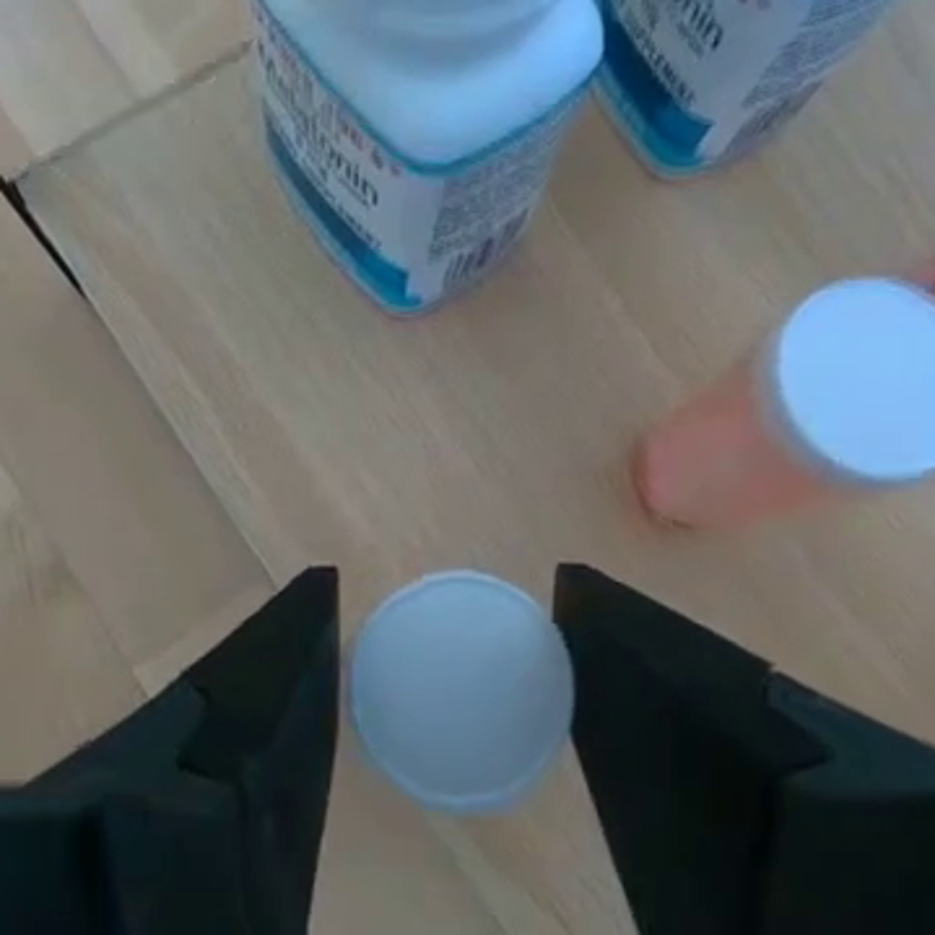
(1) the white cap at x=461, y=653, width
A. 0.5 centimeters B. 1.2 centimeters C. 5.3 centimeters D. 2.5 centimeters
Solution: D. 2.5 centimeters
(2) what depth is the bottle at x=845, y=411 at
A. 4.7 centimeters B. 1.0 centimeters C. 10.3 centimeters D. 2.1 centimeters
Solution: C. 10.3 centimeters
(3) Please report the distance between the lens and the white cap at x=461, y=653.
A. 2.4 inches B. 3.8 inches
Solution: B. 3.8 inches
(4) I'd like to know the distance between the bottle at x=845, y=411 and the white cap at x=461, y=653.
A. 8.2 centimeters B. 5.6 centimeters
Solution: B. 5.6 centimeters
